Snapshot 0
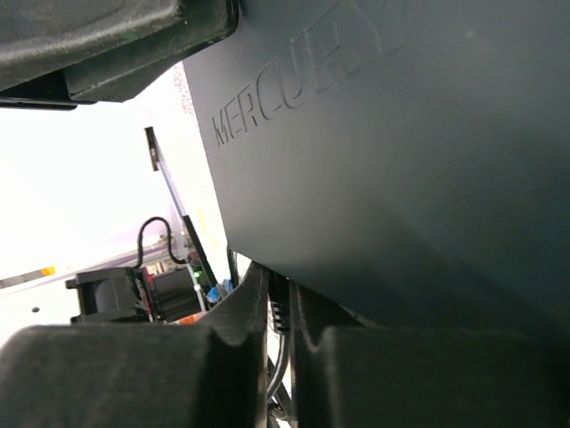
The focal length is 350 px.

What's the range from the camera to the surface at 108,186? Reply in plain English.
The distance between the camera and the surface at 108,186 comes out to 24.8 inches.

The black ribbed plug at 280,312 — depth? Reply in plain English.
The camera sees the black ribbed plug at 280,312 at a depth of 4.9 inches.

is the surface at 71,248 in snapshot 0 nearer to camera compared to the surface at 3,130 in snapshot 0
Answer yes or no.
No.

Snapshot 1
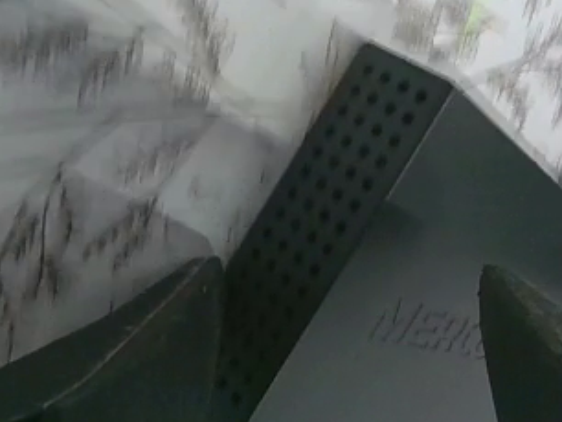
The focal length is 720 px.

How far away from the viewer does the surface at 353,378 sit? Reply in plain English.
Judging by eye, the surface at 353,378 is 6.3 inches from the camera.

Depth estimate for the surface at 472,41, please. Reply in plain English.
Relative to the camera, the surface at 472,41 sits at a depth of 6.9 inches.

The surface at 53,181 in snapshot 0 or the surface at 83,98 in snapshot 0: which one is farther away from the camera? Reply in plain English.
Between the surface at 53,181 in snapshot 0 and the surface at 83,98 in snapshot 0, the object deeper in the scene is the surface at 53,181 in snapshot 0.

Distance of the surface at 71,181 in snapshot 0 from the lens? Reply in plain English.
In camera coordinates, the surface at 71,181 in snapshot 0 has a depth of 23.1 inches.

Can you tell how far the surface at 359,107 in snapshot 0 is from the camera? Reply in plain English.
The surface at 359,107 in snapshot 0 is at a depth of 2.4 inches.

